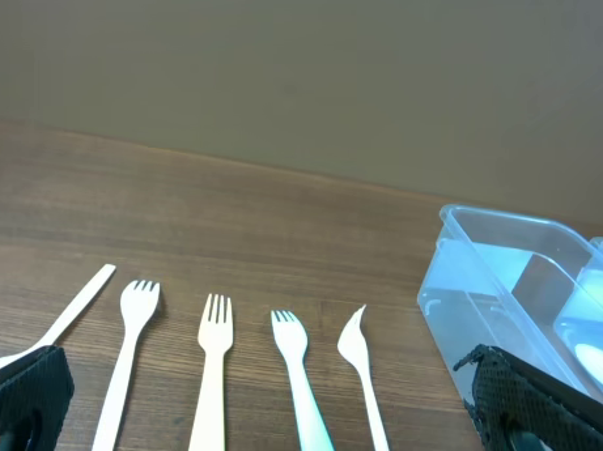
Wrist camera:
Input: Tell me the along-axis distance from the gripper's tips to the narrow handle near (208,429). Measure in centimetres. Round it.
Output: About 10 cm.
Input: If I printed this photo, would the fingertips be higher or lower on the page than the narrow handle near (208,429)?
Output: Higher.
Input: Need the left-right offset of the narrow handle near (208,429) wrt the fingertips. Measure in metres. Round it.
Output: Left by 0.04 m.
